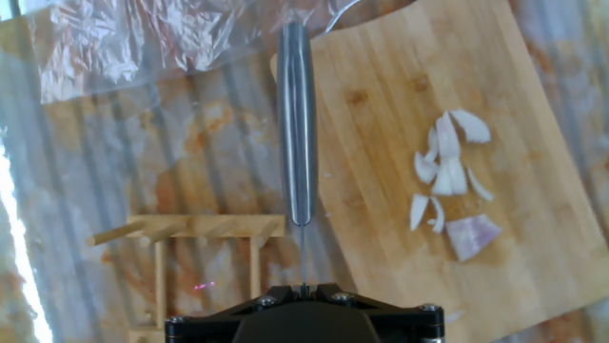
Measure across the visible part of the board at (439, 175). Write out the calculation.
Physical span ≈ 23.5 cm
Endpoints: (330, 219), (558, 128)
Apparent span = √((558 − 330)² + (219 − 128)²) = 245 px
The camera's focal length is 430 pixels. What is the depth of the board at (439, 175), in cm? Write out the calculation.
Depth = focal length × physical span / apparent span = 430 × 23.5 / 245 = 41.2 cm
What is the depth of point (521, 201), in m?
0.414
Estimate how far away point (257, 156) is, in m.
0.441
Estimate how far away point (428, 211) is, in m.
0.416
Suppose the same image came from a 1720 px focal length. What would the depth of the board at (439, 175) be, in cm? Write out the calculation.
Depth = focal length × physical span / apparent span = 1720 × 23.5 / 245 = 165.0 cm
